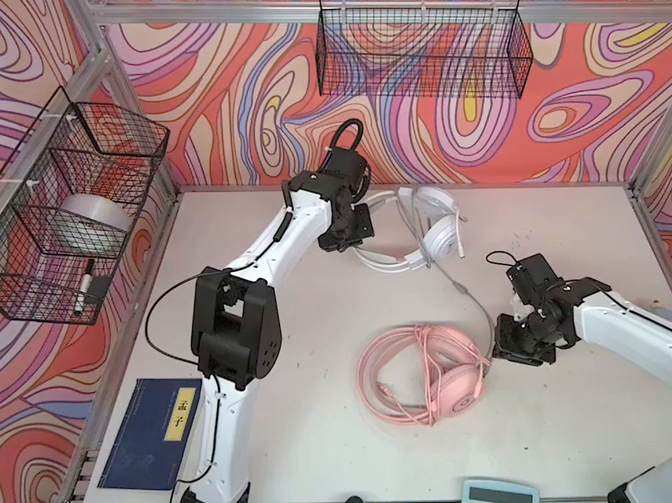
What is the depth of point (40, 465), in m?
0.789
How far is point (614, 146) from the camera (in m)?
1.216
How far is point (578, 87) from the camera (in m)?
1.092
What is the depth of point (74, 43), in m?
0.899
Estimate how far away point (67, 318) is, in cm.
69.3
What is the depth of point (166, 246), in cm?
112.6
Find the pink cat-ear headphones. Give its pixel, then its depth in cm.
(455, 369), 82.8 cm
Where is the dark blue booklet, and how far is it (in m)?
(148, 441), 0.830 m
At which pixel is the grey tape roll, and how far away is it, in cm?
(99, 226), 71.3 cm
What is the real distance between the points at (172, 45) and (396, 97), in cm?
47.8
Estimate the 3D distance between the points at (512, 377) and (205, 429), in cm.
55.9
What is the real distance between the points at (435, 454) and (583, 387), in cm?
30.3
